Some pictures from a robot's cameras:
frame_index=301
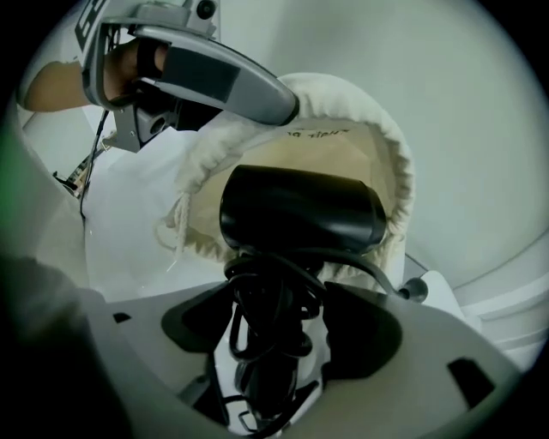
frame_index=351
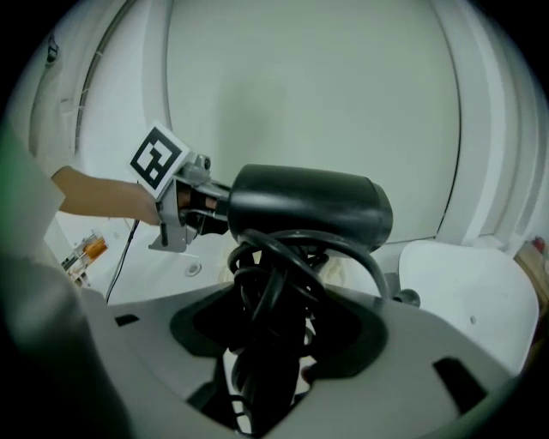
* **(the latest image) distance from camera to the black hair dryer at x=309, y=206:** 0.093 m.
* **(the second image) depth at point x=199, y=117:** 0.480 m.
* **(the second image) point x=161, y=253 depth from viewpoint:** 0.508 m.
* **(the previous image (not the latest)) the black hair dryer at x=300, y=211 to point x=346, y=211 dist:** 0.040 m.
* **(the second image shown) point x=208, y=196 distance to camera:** 0.148 m.
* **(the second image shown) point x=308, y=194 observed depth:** 0.094 m.
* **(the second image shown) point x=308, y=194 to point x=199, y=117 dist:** 0.737 m.
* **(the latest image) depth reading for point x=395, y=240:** 0.584 m.
